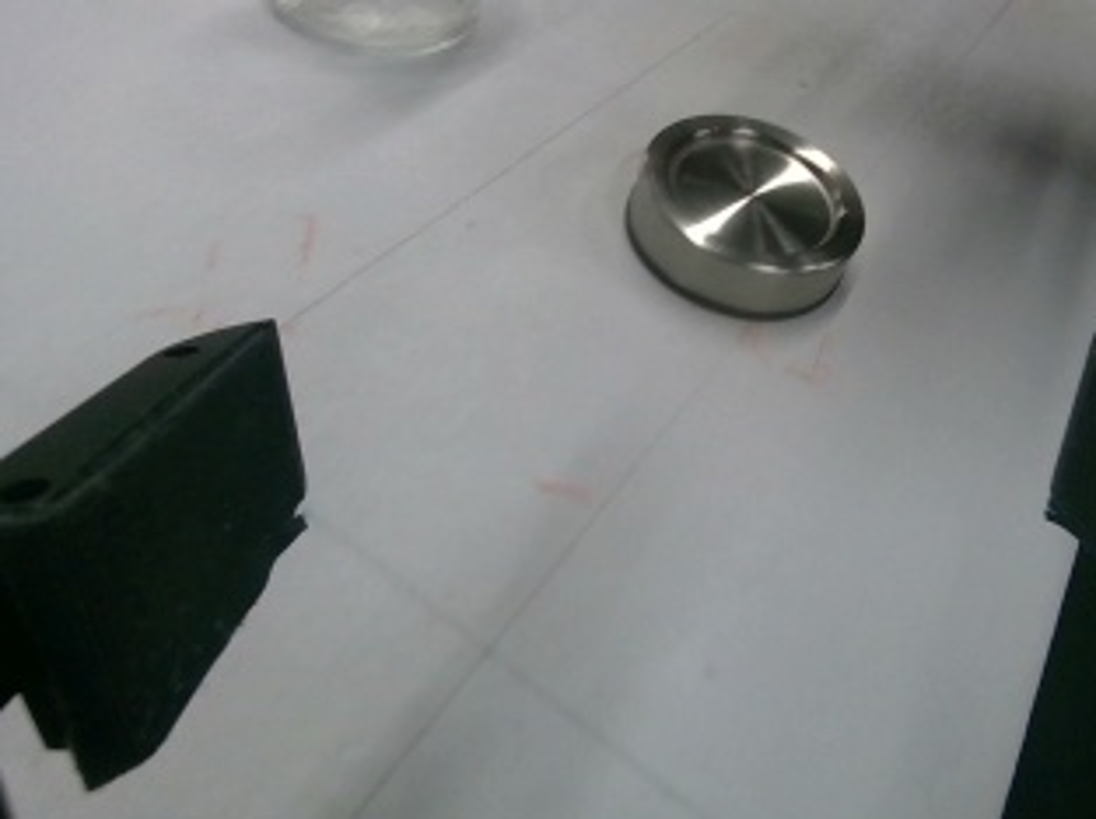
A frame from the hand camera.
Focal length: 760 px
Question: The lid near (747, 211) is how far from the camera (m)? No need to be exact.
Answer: Approx. 0.23 metres.

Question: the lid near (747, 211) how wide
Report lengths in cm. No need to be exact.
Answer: Approx. 7 centimetres.

